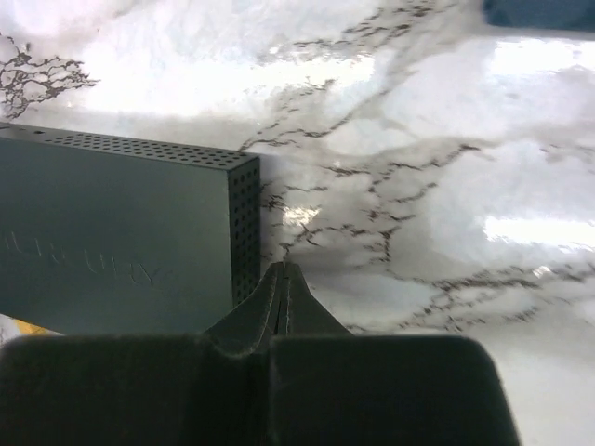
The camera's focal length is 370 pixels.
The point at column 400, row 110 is 0 mm above the table.
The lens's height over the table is 126 mm.
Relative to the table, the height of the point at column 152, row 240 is 26 mm.
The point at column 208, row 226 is 26 mm above the table.
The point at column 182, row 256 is 26 mm above the table.
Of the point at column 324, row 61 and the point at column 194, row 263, the point at column 194, row 263 is higher.
